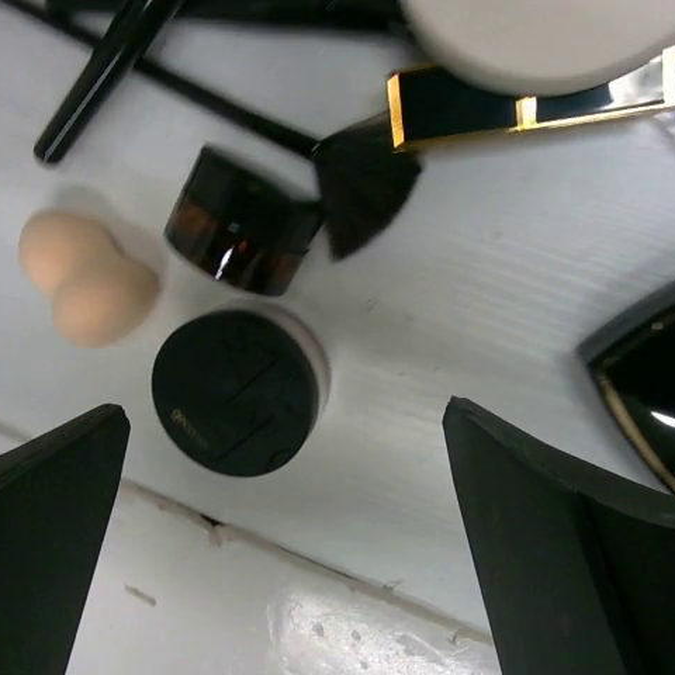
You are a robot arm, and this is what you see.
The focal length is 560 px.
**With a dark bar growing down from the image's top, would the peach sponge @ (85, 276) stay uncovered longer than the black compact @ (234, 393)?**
No

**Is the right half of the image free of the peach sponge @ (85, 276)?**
Yes

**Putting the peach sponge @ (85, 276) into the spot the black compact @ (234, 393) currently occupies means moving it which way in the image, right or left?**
Right

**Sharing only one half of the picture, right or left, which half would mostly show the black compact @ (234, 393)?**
Left

